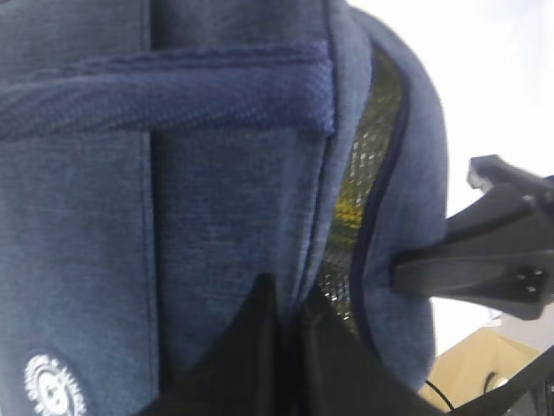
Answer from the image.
<question>Pixel (543, 63): less than 0.8 m from camera? Yes or no?</question>
<answer>yes</answer>
<question>Pixel (235, 347): less than 0.03 m from camera? Yes or no?</question>
<answer>no</answer>
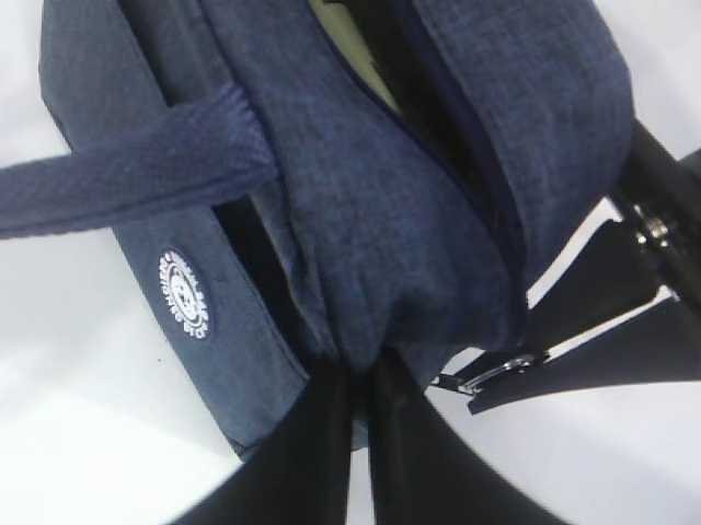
<question>Pixel (324, 492): less than 0.05 m from camera? Yes or no?</question>
<answer>no</answer>
<question>Pixel (487, 469): less than 0.2 m from camera? Yes or no?</question>
<answer>yes</answer>
